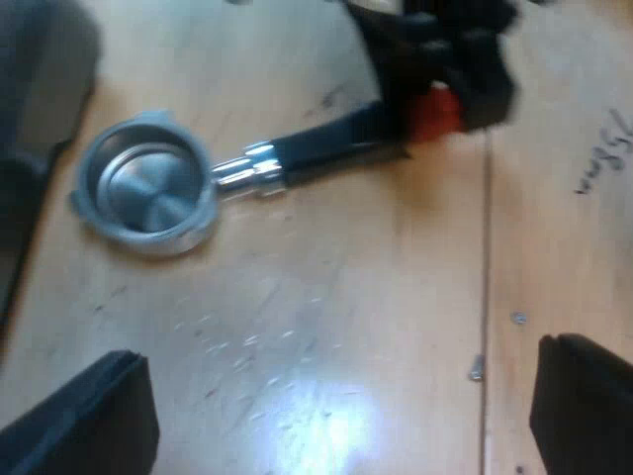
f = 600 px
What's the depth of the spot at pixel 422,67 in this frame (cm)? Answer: 25 centimeters.
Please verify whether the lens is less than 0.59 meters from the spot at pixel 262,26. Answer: Yes.
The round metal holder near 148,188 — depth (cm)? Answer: 29 centimeters.
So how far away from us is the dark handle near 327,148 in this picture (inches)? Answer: 12 inches.
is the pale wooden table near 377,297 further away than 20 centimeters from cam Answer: Yes.
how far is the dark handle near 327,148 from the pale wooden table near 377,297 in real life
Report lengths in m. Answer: 0.08 meters.
